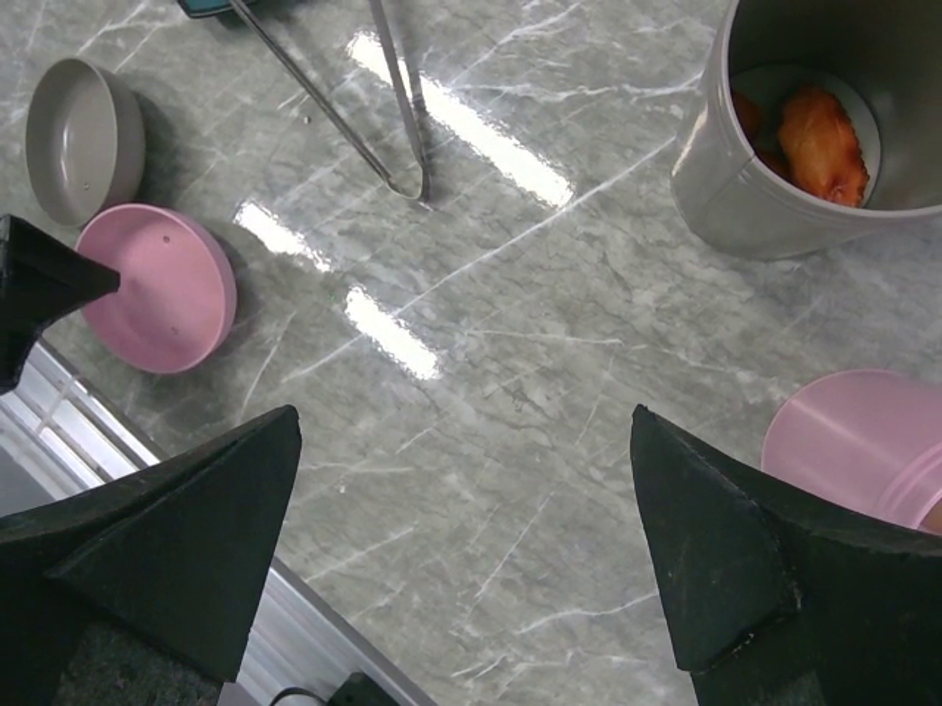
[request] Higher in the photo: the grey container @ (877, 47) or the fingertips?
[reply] the grey container @ (877, 47)
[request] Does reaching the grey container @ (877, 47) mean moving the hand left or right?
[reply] right
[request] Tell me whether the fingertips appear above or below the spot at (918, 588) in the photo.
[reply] above
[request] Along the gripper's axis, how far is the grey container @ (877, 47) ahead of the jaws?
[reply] around 186 mm
